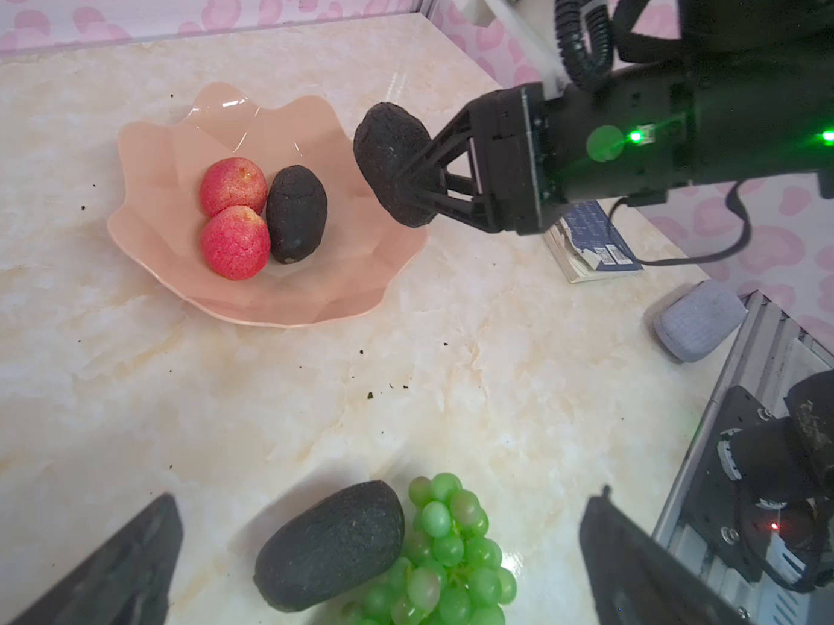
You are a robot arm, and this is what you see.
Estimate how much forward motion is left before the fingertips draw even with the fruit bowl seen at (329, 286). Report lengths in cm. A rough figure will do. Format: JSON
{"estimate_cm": 26}

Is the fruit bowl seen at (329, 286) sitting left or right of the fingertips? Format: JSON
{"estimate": "left"}

